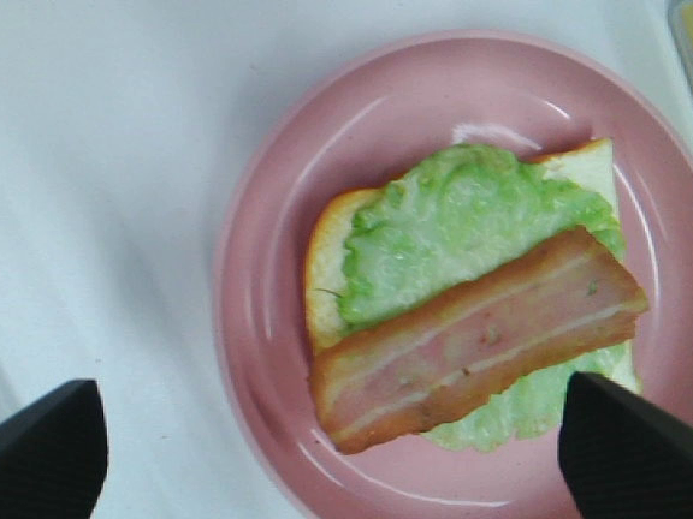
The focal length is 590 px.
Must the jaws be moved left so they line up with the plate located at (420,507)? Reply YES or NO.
NO

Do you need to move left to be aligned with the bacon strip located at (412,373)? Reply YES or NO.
NO

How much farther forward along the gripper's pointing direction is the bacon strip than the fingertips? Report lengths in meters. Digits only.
0.087

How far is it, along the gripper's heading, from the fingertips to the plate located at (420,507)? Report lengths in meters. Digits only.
0.093

